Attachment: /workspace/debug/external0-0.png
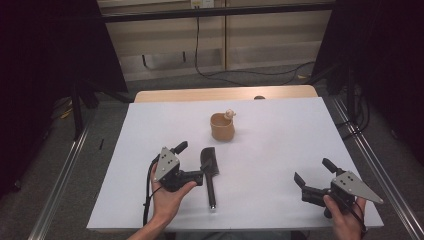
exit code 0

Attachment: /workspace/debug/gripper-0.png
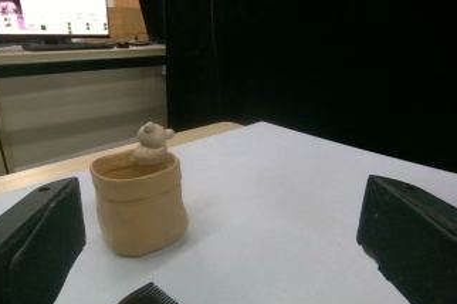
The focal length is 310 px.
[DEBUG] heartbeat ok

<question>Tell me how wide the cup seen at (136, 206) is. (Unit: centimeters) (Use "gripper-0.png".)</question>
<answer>around 7.1 cm</answer>
